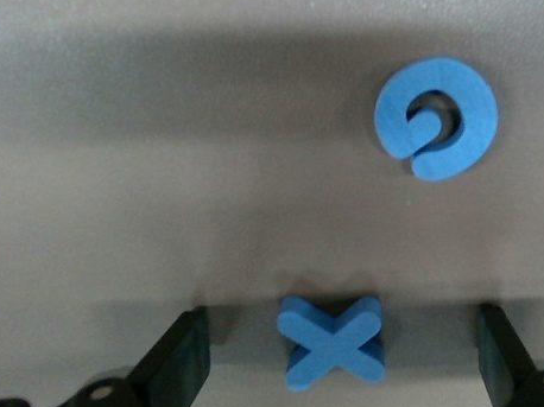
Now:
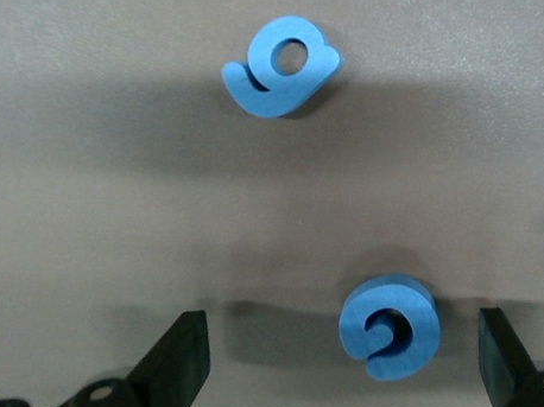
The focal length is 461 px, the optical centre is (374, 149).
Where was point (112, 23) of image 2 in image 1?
out of view
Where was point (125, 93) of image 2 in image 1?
out of view
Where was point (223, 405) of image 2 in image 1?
[251, 239]
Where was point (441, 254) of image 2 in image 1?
[487, 22]
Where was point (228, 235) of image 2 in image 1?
[227, 30]
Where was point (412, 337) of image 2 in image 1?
[464, 122]
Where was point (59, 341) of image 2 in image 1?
[51, 188]
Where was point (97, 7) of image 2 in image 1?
out of view
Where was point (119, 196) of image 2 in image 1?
out of view
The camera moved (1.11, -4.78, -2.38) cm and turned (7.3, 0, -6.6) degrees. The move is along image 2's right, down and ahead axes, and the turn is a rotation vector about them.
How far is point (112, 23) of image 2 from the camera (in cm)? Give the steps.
Match in image 1: out of view, so can't triangulate
Depth by eye ≈ 14.1 cm
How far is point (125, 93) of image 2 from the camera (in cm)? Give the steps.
Match in image 1: out of view, so can't triangulate
Depth by eye ≈ 14.4 cm
